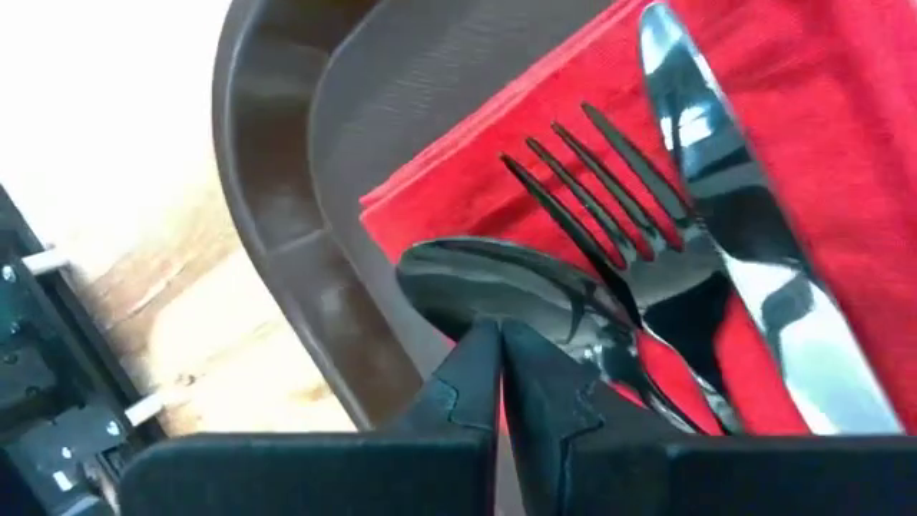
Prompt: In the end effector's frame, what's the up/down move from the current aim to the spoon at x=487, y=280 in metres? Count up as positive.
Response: 0.011

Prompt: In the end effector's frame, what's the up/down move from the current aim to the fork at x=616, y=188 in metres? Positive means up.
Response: 0.035

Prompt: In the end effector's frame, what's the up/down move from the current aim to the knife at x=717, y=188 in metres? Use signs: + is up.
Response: 0.037

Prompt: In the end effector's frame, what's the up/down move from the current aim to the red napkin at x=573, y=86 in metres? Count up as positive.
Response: 0.057

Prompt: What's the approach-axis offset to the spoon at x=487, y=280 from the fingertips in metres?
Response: 0.011

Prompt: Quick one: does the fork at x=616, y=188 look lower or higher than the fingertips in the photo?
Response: higher

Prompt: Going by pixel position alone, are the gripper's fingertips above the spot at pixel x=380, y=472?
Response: yes

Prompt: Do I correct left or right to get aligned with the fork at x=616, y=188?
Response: right

